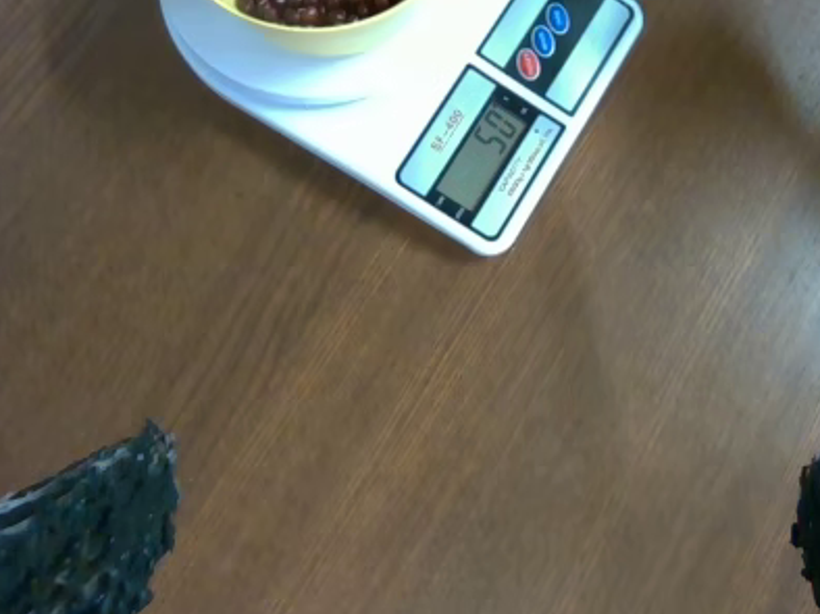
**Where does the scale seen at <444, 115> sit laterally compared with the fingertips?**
left 2.5 centimetres

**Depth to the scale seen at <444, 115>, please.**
31.6 centimetres

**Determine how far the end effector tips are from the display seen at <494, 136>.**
24.0 centimetres

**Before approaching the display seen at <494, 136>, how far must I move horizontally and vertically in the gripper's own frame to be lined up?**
left 0.2 centimetres, then down 2.4 centimetres

